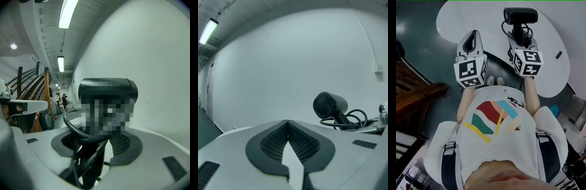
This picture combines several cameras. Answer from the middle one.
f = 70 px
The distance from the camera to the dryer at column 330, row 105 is 17.6 cm.
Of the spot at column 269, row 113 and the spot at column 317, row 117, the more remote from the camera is the spot at column 269, row 113.
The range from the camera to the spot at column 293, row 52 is 68.0 cm.
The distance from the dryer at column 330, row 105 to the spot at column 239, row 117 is 121.3 cm.
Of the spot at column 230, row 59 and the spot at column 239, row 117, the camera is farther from the spot at column 230, row 59.
